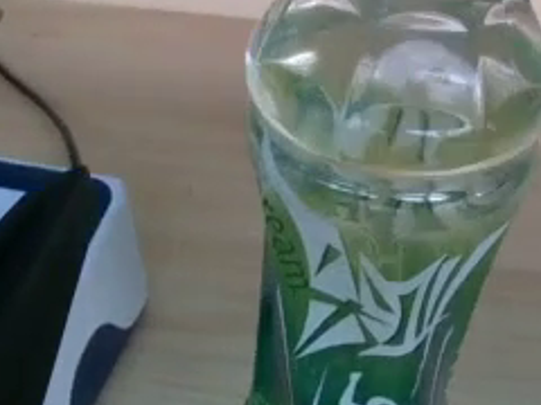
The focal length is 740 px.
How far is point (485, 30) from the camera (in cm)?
13.4
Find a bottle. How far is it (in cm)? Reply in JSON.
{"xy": [402, 73], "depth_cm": 13.5}
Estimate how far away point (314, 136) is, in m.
0.142
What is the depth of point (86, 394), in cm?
26.6
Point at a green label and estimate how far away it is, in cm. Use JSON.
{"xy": [370, 282], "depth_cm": 16.3}
